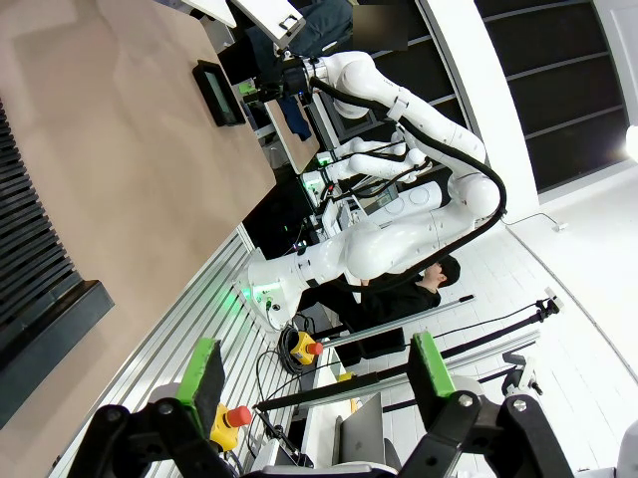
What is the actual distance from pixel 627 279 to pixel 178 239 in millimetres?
3755

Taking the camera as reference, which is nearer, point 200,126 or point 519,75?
point 200,126

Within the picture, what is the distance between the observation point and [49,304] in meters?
0.252

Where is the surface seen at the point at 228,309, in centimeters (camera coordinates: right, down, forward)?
(-22.2, 16.1, 86.7)

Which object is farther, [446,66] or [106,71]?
[446,66]

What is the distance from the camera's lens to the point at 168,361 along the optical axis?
23.84 inches

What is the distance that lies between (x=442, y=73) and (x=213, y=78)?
4296 mm

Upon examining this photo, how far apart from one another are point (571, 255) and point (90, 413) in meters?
4.264

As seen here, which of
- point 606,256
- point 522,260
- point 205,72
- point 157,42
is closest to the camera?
point 157,42

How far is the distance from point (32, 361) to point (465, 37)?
16.198 feet

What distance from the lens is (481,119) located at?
164.33 inches

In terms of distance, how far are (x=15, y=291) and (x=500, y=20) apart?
530.9cm

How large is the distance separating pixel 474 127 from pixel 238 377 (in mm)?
4617

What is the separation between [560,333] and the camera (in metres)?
2.508

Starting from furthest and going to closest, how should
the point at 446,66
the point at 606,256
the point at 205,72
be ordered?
the point at 446,66
the point at 606,256
the point at 205,72

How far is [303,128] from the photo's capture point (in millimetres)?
2381

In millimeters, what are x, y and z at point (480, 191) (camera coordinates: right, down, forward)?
(365, -118, 751)

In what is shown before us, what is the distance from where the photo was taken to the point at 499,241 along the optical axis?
4334mm

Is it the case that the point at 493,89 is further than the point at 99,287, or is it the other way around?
the point at 493,89

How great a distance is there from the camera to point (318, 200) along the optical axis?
213.9 cm

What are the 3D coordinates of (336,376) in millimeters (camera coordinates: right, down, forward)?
(68, 499, 1297)

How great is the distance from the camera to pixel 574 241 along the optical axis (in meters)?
3.465

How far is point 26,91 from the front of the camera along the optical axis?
0.293 meters
